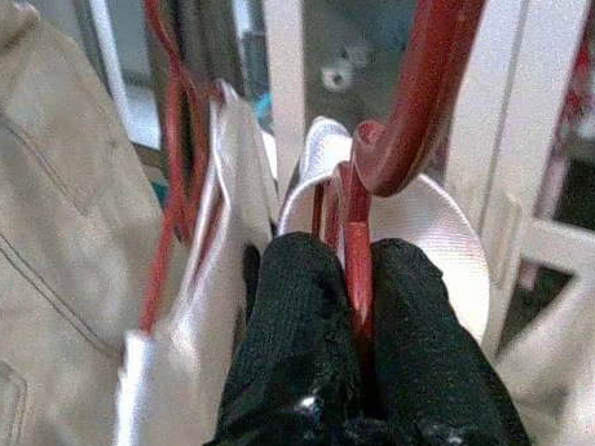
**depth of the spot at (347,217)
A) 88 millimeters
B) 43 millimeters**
A

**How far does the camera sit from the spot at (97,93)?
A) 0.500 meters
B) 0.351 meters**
A

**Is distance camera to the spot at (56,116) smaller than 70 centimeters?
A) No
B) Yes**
B

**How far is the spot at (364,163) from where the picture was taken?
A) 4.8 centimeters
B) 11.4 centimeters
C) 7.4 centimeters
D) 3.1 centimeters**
C

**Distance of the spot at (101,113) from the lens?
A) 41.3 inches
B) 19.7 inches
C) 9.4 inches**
B

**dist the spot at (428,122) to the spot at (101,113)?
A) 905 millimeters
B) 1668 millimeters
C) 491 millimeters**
C

